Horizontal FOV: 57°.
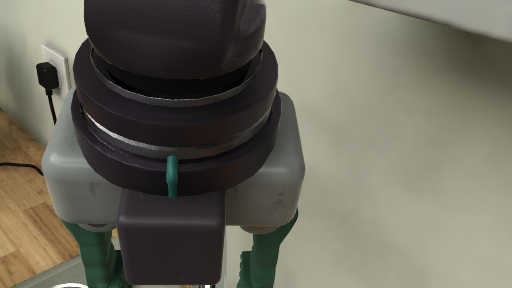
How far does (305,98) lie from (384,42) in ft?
0.32

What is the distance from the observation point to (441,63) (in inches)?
13.11

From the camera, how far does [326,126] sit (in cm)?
42.7

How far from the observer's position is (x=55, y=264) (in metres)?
0.72

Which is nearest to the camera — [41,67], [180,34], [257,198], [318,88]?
[180,34]

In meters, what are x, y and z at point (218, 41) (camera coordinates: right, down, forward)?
(-0.009, -0.026, 0.119)

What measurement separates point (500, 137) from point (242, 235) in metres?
0.34

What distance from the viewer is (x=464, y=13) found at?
166 millimetres

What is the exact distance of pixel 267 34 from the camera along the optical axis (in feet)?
1.46

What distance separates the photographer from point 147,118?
12.8cm

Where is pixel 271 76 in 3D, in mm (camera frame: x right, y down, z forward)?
(5, -21, 148)

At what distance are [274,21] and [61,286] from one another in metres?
0.50

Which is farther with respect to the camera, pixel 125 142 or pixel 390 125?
pixel 390 125

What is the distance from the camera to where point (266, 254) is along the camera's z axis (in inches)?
8.36

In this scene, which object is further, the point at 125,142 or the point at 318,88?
the point at 318,88

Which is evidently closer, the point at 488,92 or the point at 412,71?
the point at 488,92

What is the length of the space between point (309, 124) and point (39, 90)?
67.7 cm

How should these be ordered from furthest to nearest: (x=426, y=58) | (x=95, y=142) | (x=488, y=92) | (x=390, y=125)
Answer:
(x=390, y=125), (x=426, y=58), (x=488, y=92), (x=95, y=142)

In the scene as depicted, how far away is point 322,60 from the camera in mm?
407

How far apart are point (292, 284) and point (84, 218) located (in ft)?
1.33

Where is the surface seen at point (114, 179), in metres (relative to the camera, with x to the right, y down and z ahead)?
(-0.043, 0.011, 0.144)

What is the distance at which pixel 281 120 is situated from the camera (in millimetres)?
172

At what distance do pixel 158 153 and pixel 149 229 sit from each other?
2.2 cm
